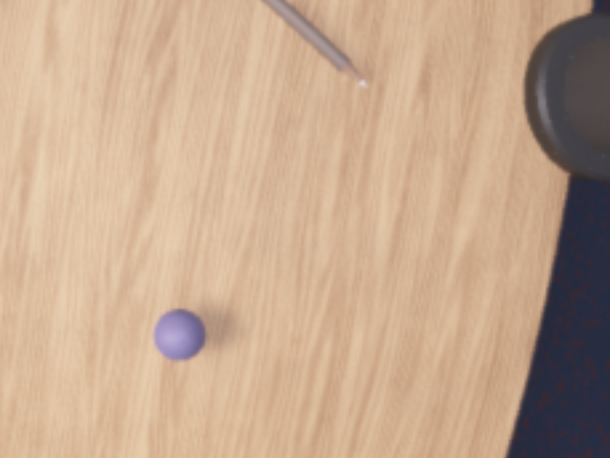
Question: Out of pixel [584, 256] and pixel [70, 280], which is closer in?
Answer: pixel [70, 280]

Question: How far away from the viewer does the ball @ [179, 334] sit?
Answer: 36.4cm

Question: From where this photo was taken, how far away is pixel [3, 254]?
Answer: 37.1cm

